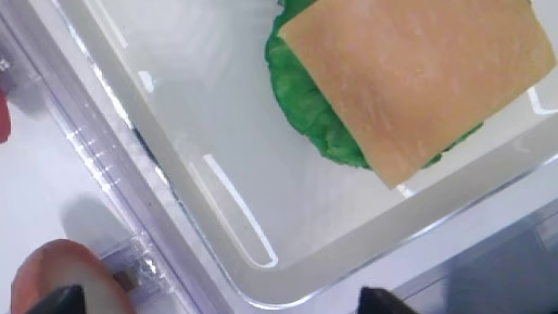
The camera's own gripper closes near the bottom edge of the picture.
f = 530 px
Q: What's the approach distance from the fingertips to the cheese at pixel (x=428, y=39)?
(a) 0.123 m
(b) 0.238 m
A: (a) 0.123 m
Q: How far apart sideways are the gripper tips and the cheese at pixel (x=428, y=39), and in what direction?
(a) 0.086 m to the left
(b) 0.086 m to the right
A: (b) 0.086 m to the right
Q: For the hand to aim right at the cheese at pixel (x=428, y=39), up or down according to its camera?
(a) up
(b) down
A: (a) up
